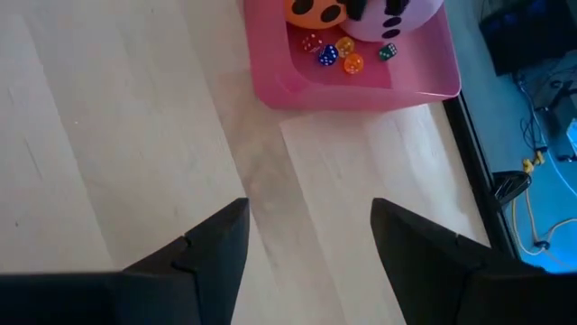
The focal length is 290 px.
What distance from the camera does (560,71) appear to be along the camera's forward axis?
1.94 m

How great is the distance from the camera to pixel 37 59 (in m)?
0.17

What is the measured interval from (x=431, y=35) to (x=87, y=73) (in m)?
0.32

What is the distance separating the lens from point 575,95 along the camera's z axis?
6.424 ft

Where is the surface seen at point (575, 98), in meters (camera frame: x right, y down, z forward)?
(1.951, -0.425, 1.965)

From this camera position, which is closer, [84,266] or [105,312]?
[105,312]

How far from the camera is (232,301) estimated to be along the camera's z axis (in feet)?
0.28

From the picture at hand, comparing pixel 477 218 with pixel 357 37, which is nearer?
pixel 357 37

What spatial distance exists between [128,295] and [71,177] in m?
0.17

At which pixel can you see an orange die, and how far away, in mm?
[352,63], 288 mm

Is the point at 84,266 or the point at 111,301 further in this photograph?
the point at 84,266

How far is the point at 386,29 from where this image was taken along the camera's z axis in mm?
273

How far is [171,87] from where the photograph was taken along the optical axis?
0.21 metres

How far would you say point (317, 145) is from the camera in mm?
262

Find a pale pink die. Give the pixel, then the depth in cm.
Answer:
[401,13], 25.1 cm

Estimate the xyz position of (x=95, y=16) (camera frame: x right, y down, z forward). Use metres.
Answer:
(-0.126, -0.095, 0.190)

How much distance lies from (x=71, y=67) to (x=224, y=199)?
127mm

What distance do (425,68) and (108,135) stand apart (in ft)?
1.03

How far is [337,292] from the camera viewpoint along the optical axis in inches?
9.81
